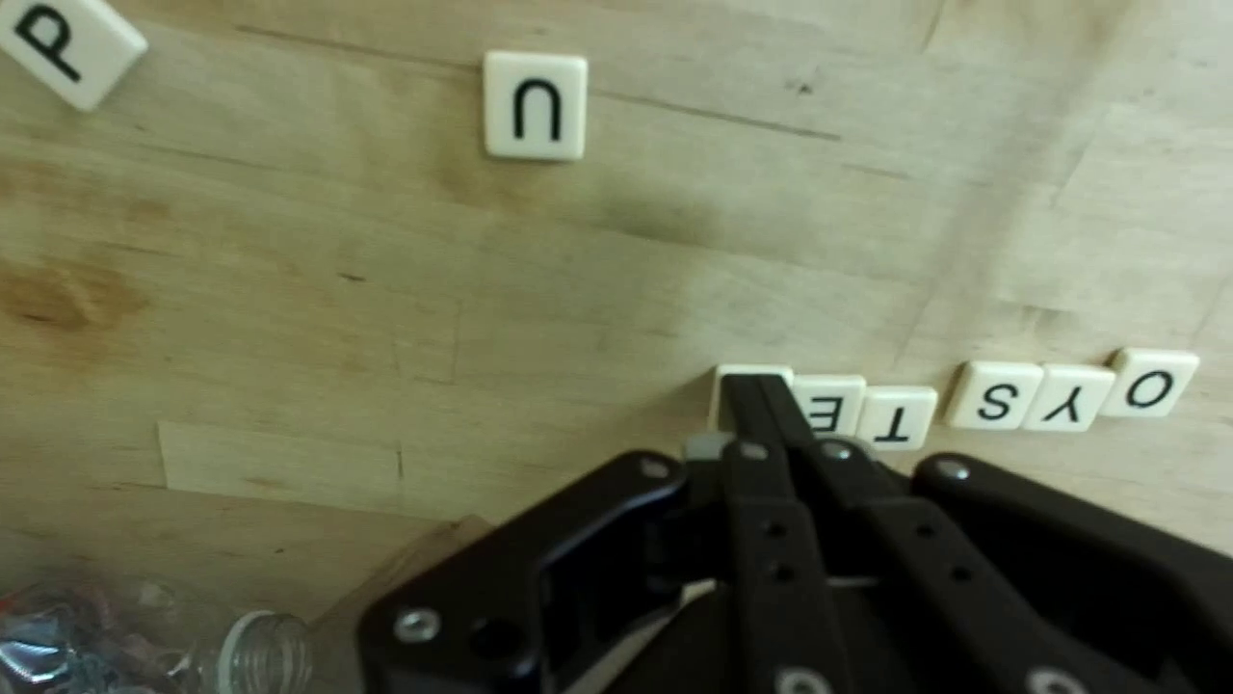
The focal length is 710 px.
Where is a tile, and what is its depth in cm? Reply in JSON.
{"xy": [533, 80], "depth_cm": 13.1}
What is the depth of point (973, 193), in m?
0.15
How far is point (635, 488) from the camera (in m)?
0.11
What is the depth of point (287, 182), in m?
0.14
